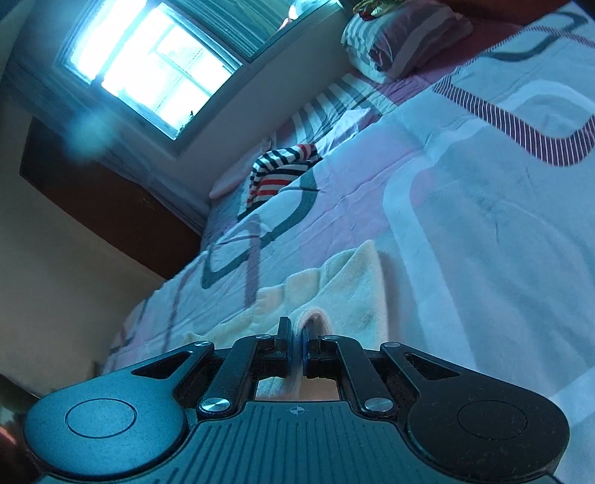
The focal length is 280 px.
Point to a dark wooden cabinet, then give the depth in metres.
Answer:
[104, 201], 1.985 metres

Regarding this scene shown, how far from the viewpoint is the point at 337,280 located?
23.0cm

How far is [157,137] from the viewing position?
177.8 cm

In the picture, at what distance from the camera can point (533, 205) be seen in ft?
0.447

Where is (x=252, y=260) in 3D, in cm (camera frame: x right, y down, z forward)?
(-6.0, 0.4, 36.7)

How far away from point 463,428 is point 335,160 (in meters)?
0.351

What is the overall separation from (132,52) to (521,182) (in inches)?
89.84

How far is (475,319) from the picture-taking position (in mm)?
136

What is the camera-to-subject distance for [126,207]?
6.745 feet

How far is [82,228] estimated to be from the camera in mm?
2159

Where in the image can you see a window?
(149, 67)

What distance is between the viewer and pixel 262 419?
0.169 feet

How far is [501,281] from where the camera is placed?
5.29 inches

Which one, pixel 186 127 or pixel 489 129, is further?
pixel 186 127

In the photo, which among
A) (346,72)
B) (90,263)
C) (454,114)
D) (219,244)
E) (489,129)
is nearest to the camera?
(489,129)

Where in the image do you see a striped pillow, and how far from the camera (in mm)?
[401,37], 800 mm

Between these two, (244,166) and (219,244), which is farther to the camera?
(244,166)

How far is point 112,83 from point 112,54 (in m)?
0.254

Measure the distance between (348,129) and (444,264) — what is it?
2.813ft

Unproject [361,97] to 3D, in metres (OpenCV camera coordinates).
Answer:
(0.287, -0.720, 1.084)
